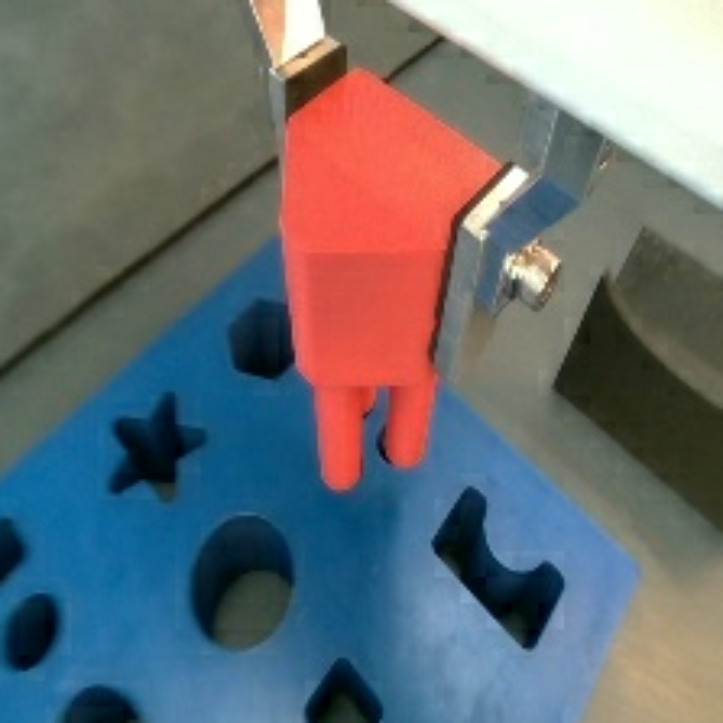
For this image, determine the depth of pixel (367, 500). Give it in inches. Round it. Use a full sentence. Pixel (367, 500) has a depth from the camera of 9 inches.
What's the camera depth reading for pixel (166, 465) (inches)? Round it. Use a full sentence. The camera sees pixel (166, 465) at a depth of 10 inches.
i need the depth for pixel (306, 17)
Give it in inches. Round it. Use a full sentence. From the look of it, pixel (306, 17) is 6 inches from the camera.
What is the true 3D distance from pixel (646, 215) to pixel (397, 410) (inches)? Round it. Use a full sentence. The real-world distance between pixel (646, 215) and pixel (397, 410) is approximately 13 inches.
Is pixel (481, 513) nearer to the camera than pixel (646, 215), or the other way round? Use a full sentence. Out of pixel (646, 215) and pixel (481, 513), closest to the camera is pixel (481, 513).
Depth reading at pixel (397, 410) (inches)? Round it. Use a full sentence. The distance from the camera to pixel (397, 410) is 7 inches.
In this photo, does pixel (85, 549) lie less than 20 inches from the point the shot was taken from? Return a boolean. true
